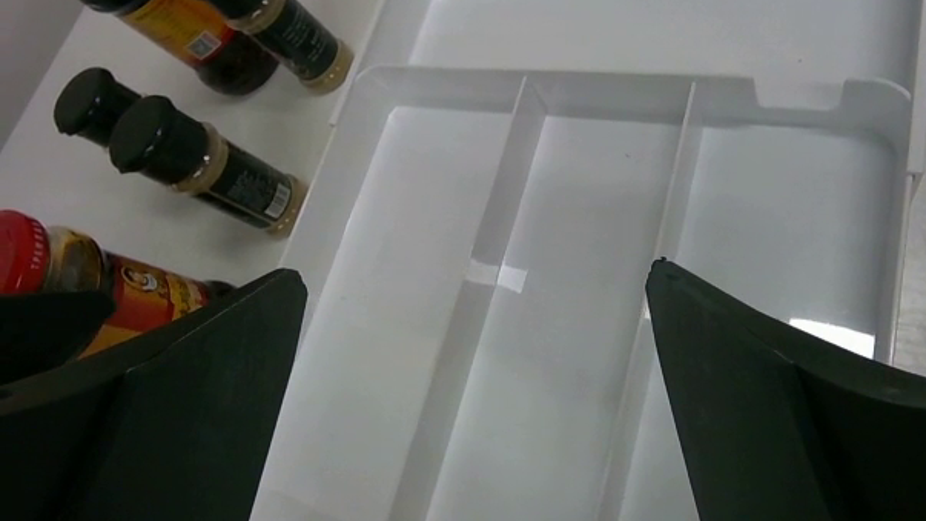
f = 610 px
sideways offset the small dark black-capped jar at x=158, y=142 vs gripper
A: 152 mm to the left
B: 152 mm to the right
A
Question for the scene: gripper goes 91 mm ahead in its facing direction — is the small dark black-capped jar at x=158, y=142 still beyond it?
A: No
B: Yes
B
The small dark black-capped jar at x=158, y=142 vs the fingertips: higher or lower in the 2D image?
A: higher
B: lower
A
